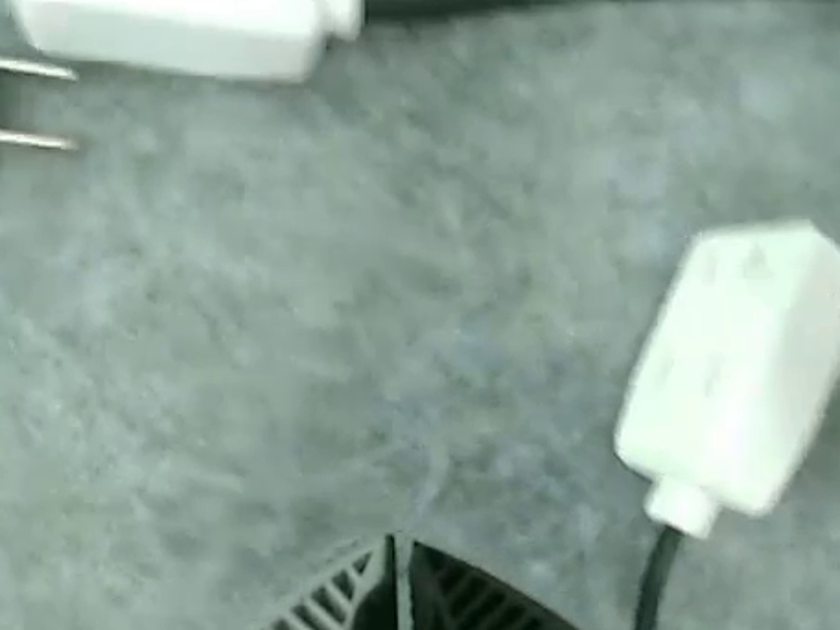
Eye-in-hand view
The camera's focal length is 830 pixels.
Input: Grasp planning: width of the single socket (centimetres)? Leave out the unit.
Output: 3.7
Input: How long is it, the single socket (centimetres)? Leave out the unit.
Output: 6.1
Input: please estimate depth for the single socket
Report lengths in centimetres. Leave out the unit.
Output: 14.9
